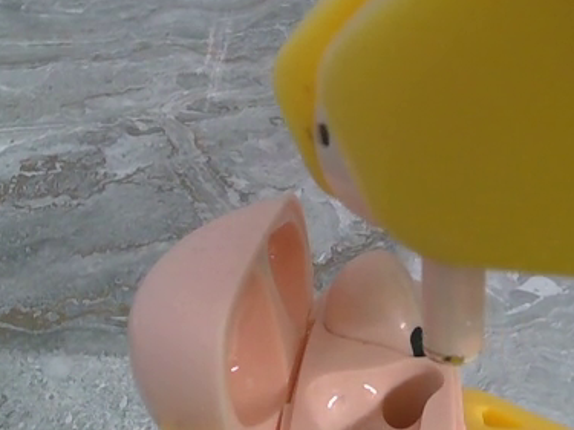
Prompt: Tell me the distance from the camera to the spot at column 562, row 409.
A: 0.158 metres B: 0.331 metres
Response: B

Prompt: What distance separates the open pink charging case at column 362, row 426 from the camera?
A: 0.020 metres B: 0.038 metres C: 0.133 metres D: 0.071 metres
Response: D

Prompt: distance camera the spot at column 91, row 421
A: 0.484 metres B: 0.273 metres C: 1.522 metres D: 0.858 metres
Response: B

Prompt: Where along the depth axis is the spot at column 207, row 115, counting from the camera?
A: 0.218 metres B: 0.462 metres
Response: B

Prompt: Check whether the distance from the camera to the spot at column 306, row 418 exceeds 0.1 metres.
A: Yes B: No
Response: B

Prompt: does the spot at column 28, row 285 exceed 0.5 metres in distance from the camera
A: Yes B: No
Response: B

